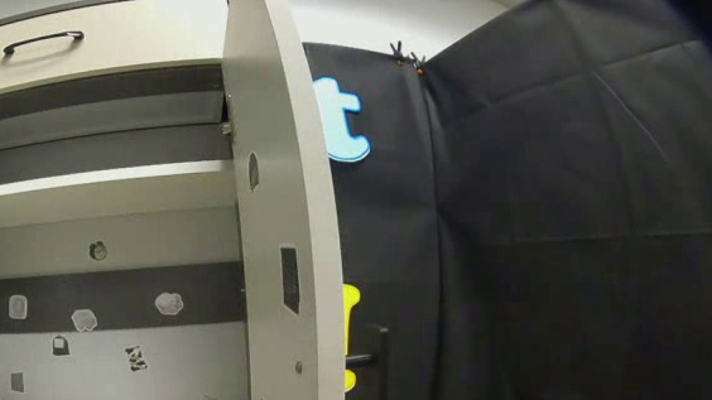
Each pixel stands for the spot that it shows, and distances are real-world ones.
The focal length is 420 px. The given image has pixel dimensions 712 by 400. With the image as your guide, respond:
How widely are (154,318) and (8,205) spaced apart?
34.0 cm

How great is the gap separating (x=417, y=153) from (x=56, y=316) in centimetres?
99.4

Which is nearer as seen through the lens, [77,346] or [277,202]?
[277,202]

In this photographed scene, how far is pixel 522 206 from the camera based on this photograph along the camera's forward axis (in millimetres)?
891

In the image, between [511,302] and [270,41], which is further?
[511,302]

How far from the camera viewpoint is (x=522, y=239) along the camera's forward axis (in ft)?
2.88

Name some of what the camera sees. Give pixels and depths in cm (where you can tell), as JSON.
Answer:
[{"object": "black handle", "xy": [43, 38], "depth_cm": 36.8}, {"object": "white double-door shoe cabinet", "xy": [96, 198]}]

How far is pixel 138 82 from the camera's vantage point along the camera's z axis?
1.466ft

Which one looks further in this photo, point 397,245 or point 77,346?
point 397,245

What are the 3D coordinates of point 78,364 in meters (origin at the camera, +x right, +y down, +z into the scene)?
(-0.458, 0.315, 0.514)

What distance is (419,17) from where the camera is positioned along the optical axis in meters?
1.47

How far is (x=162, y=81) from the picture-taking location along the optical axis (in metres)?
0.47

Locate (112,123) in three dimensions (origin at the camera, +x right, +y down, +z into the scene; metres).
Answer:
(-0.372, -0.159, 0.563)

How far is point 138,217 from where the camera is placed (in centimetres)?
62.6

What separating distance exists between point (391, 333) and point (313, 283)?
33.46 inches

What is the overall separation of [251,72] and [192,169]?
0.18 meters

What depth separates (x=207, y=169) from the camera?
431 millimetres

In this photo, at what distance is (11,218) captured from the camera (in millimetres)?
458
